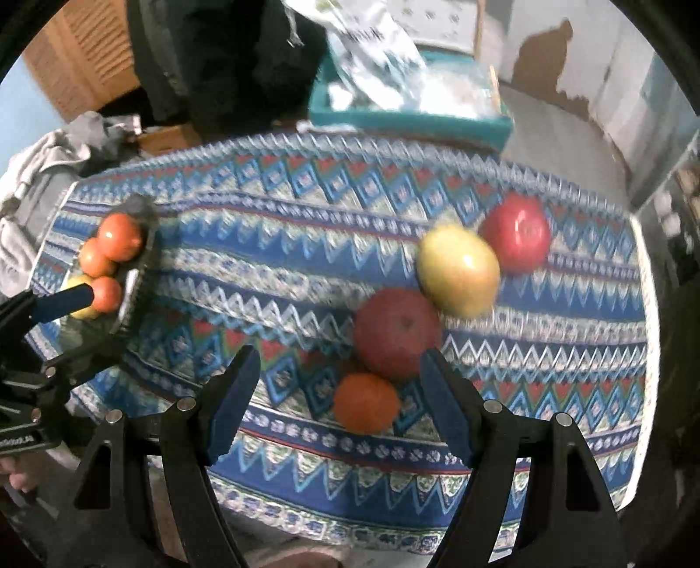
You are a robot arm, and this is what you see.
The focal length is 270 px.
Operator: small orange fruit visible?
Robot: Yes
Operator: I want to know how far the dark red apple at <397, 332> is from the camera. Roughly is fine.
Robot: I'd estimate 172 mm.
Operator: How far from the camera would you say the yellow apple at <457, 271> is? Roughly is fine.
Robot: About 181 mm from the camera.
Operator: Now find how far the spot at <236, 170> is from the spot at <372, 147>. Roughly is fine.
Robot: I get 163 mm.
